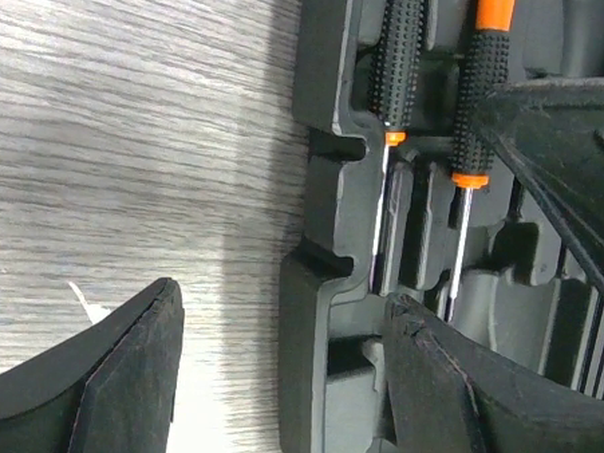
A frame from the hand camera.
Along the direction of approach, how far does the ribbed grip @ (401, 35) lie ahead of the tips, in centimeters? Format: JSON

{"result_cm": 6.0}

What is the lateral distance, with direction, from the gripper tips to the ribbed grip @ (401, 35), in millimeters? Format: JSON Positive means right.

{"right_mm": 33}

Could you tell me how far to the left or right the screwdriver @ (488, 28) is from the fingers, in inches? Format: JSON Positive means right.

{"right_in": 2.4}

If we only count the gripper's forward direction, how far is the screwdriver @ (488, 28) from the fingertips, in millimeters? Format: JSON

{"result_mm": 72}

